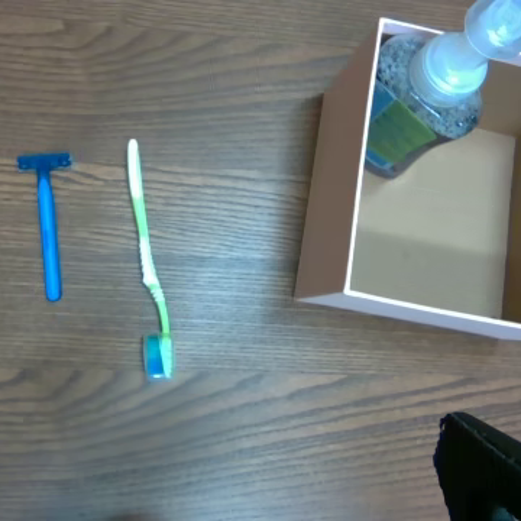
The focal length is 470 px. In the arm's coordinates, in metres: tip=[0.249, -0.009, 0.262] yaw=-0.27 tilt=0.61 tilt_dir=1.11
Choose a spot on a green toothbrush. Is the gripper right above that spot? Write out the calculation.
Green toothbrush: pixel (158, 342)
Going straight down, the gripper lands at: (162, 355)
Error right in the picture: about -0.004 m
Error up in the picture: about 0.010 m
Picture right, in the arm's axes = (cos(yaw), sin(yaw)) = (cos(-0.27), sin(-0.27)) = (0.964, -0.267)
Picture up, in the arm's axes = (-sin(yaw), cos(yaw)) = (0.267, 0.964)
Move = error right * picture right + error up * picture up = -0.004 * (0.964, -0.267) + 0.010 * (0.267, 0.964) = (-0.001, 0.011) m
Goal = tip + move = (0.249, -0.009) + (-0.001, 0.011) = (0.248, 0.002) m
Distance to move = sqrt((-0.001)^2 + 0.011^2) = 0.011 m
Lined up (within 0.02 m)? 0.011 < 0.02, so yes
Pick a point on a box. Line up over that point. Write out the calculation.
Box: pixel (471, 246)
Going straight down, the gripper lands at: (162, 355)
Error right in the picture: about 0.266 m
Error up in the picture: about 0.092 m
Picture right, in the arm's axes = (cos(yaw), sin(yaw)) = (cos(-0.27), sin(-0.27)) = (0.964, -0.267)
Picture up, in the arm's axes = (-sin(yaw), cos(yaw)) = (0.267, 0.964)
Move = error right * picture right + error up * picture up = 0.266 * (0.964, -0.267) + 0.092 * (0.267, 0.964) = (0.281, 0.018) m
Goal = tip + move = (0.249, -0.009) + (0.281, 0.018) = (0.530, 0.009) m
Distance to move = sqrt(0.281^2 + 0.018^2) = 0.282 m
Lined up to begin with (within 0.02 m)? 0.282 >= 0.02, so no
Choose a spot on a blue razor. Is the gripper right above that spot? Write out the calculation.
Blue razor: pixel (39, 164)
Going straight down, the gripper lands at: (162, 355)
Error right in the picture: about -0.098 m
Error up in the picture: about 0.146 m
Picture right, in the arm's axes = (cos(yaw), sin(yaw)) = (cos(-0.27), sin(-0.27)) = (0.964, -0.267)
Picture up, in the arm's axes = (-sin(yaw), cos(yaw)) = (0.267, 0.964)
Move = error right * picture right + error up * picture up = -0.098 * (0.964, -0.267) + 0.146 * (0.267, 0.964) = (-0.055, 0.167) m
Goal = tip + move = (0.249, -0.009) + (-0.055, 0.167) = (0.194, 0.158) m
Distance to move = sqrt((-0.055)^2 + 0.167^2) = 0.176 m
Lined up (within 0.02 m)? 0.176 >= 0.02, so no
